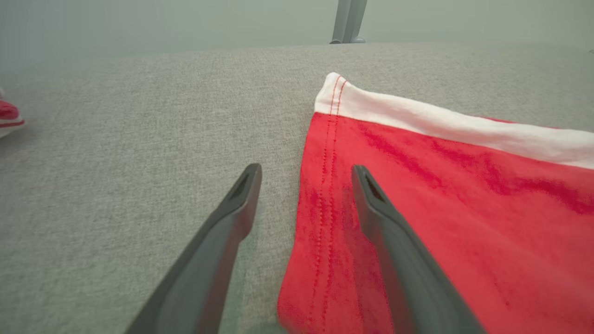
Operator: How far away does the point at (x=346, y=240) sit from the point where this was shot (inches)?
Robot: 4.4 inches
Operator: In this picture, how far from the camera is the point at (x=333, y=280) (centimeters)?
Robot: 10.1 centimeters
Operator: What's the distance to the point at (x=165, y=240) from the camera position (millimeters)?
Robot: 111 millimeters
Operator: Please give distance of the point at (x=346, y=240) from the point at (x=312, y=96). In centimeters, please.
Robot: 12.3 centimeters
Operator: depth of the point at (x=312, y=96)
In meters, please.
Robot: 0.190 meters
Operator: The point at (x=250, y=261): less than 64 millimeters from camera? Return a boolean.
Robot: False
